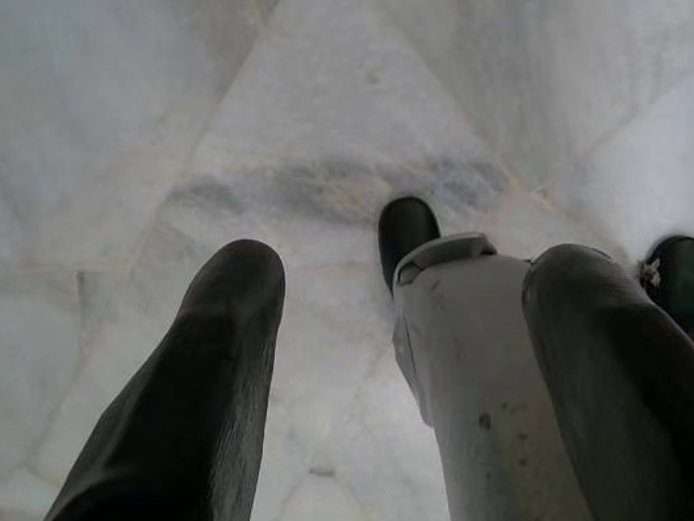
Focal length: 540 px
<question>Out of the point at (567, 63) and the point at (125, 311), which one is the farther away?</question>
<answer>The point at (125, 311).</answer>
<question>Out of the point at (0, 237) and the point at (585, 320), which one is the farther away?</question>
<answer>The point at (0, 237).</answer>
<question>Tell me how far into the scene the point at (408, 119) sits, measured from the camera. Use inches.</question>
<answer>Its depth is about 23.1 inches.</answer>
<question>please estimate depth for the point at (360, 90)
Use inches.</question>
<answer>23.0 inches from the camera.</answer>
<question>Where along the depth axis is the point at (36, 287), counting from the camera (inches)?</question>
<answer>Looks like 26.0 inches.</answer>
